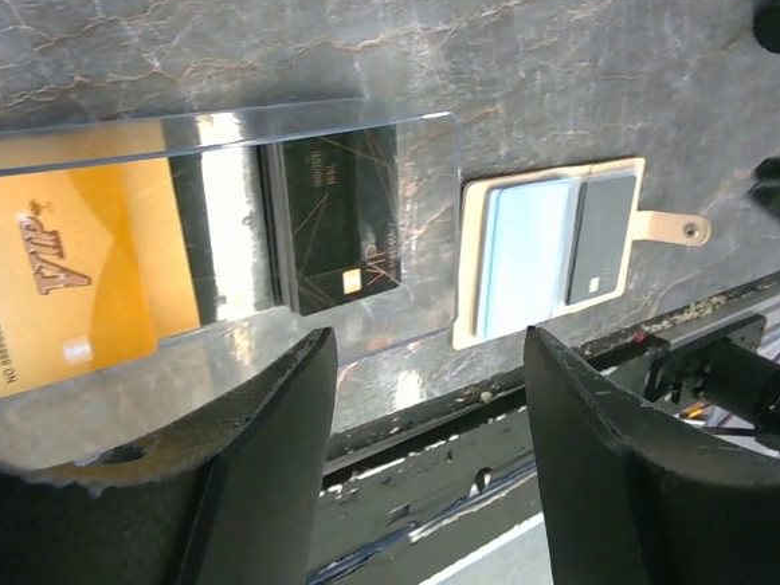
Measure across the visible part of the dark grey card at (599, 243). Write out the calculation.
Physical size ≈ 8.7 cm
Edge pixels: (593, 296), (609, 174)
Apparent size = √((609 - 593)² + (296 - 174)²) = 123 px
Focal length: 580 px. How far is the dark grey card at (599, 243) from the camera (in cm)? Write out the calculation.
Depth = focal length · physical size / apparent size = 580 · 8.7 / 123 = 41.0 cm
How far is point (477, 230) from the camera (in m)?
0.328
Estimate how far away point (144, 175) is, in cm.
21.3
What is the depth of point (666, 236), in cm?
40.9
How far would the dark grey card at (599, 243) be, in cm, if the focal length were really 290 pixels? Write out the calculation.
Depth = focal length · physical size / apparent size = 290 · 8.7 / 123 = 20.5 cm
